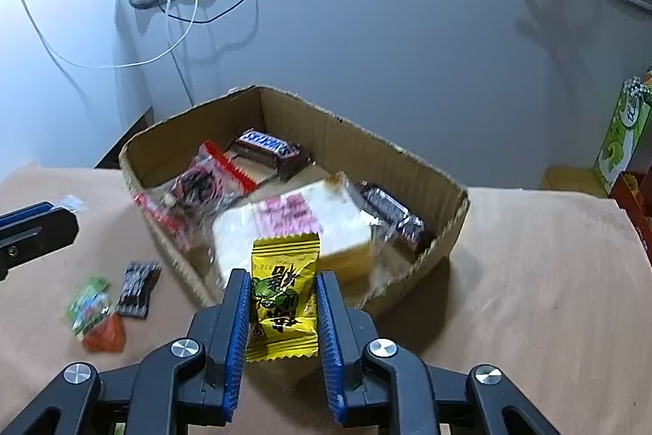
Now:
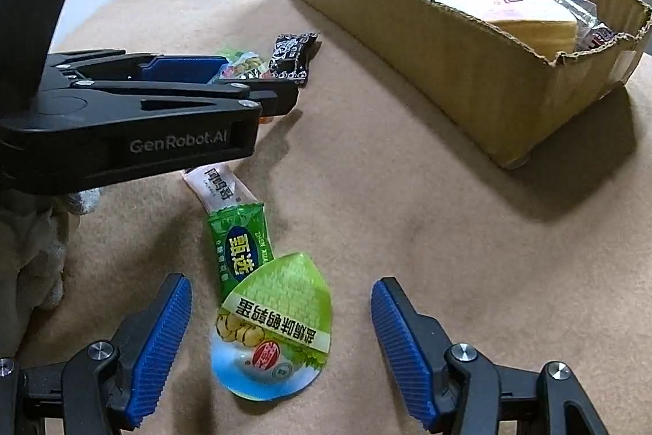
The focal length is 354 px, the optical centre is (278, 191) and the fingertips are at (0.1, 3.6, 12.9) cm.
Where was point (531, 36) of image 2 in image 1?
[326, 267]
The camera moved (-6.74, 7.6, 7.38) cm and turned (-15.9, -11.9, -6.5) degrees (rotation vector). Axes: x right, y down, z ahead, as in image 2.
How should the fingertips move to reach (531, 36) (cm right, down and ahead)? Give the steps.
In image 1: (326, 267)
Lens distortion: too large to triangulate
Depth by eye ≈ 13.7 cm
Right of the camera ≈ 13.2 cm
Down from the camera ≈ -8.1 cm
From the fingertips = (right, down, depth) - fingertips = (13.2, -8.1, 13.7) - (0.1, 3.6, 12.9) = (13.1, -11.7, 0.8) cm
Between the fingers? no
